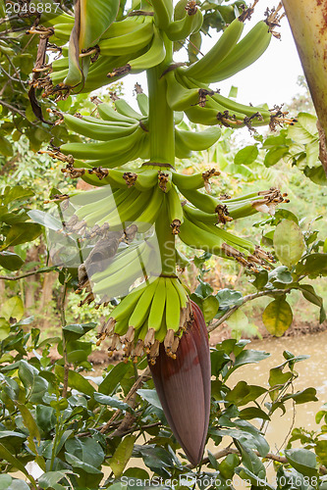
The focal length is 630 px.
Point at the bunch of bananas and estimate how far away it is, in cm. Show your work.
Location: (149, 319)
Edges: (110, 352), (185, 290)
Size in the image = √((185 − 110)² + (352 − 290)²) = 97 px
Actual size ≈ 13.2 cm
Distance = focal length × actual size / size in the image = 630 × 13.2 / 97 = 85.7 cm
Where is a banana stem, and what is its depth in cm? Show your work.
Location: (162, 150)
Edges: (166, 38), (166, 273)
Size in the image = 273 − 38 = 235 px
Actual size ≈ 34.4 cm
Distance = focal length × actual size / size in the image = 630 × 34.4 / 235 = 92.2 cm
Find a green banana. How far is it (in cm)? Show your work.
Location: (102, 147)
Edges: (64, 153), (139, 138)
Size in the image = √((139 − 64)² + (153 − 138)²) = 76 px
Actual size ≈ 11.3 cm
Distance = focal length × actual size / size in the image = 630 × 11.3 / 76 = 93.7 cm
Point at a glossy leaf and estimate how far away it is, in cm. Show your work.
Location: (289, 242)
Edges: (286, 220), (290, 267)
Size in the image = √((290 − 286)² + (267 − 220)²) = 47 px
Actual size ≈ 8.6 cm
Distance = focal length × actual size / size in the image = 630 × 8.6 / 47 = 115.3 cm
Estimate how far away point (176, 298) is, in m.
0.879
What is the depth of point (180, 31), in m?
0.868
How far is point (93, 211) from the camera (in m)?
0.877
